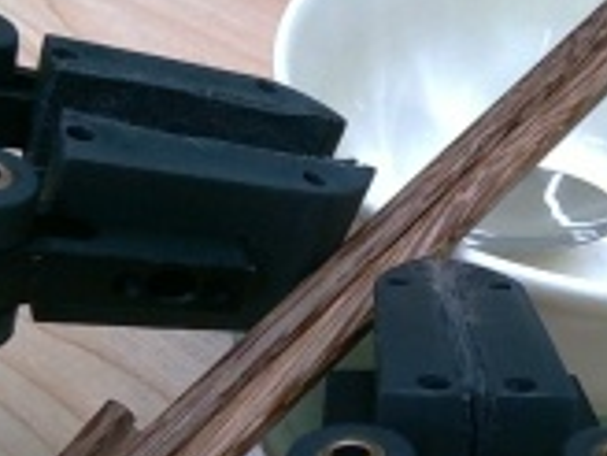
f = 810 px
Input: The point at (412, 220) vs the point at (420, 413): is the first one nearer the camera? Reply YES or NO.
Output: NO
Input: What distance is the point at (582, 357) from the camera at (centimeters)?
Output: 11.7 cm
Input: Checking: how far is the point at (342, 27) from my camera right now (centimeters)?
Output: 17.3 cm
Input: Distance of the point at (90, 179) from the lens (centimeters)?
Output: 8.7 cm
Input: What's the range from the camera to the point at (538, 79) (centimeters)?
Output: 12.8 cm
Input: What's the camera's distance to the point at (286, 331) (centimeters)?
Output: 9.1 cm
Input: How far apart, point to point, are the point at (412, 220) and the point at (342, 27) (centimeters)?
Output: 8.6 cm
